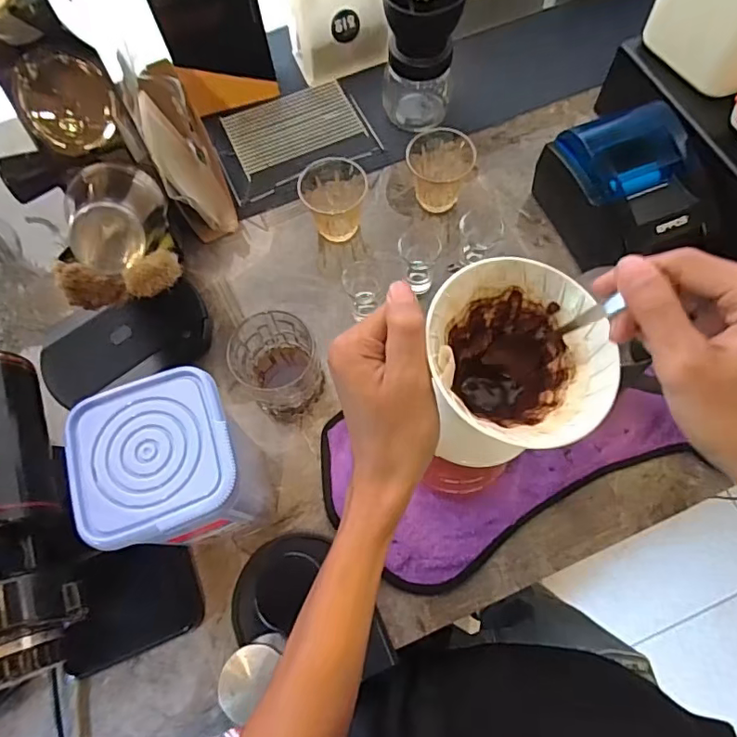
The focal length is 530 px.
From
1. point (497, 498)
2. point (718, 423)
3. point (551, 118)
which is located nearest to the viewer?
point (718, 423)

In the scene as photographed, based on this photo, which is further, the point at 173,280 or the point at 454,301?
the point at 173,280

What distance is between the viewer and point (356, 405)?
0.293 metres

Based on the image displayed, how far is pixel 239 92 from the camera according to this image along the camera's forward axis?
0.701m

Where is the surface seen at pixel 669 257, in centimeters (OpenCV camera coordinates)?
(14.4, -5.3, 25.1)

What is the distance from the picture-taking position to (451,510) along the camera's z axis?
1.653 ft

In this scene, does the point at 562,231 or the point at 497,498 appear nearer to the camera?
the point at 497,498

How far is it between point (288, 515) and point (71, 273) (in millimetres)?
291

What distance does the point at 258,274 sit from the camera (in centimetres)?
62.1

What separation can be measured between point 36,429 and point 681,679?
4.772 ft

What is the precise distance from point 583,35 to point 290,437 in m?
0.611

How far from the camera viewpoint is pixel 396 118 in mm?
691

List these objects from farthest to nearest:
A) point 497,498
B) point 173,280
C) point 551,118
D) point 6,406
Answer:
point 551,118 > point 497,498 > point 173,280 > point 6,406

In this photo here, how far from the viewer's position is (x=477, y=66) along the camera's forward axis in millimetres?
714

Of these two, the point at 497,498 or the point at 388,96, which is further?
the point at 388,96

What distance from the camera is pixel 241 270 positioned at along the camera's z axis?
62.2cm

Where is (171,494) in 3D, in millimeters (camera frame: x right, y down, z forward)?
(-128, 82, 341)

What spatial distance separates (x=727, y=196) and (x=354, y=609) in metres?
0.529

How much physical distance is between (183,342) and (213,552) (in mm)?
223

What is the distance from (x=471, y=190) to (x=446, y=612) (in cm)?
47.7

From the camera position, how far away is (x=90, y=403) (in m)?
0.365

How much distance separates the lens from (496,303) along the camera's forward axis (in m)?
0.335

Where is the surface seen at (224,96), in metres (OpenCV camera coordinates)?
(-0.190, -0.357, 0.692)
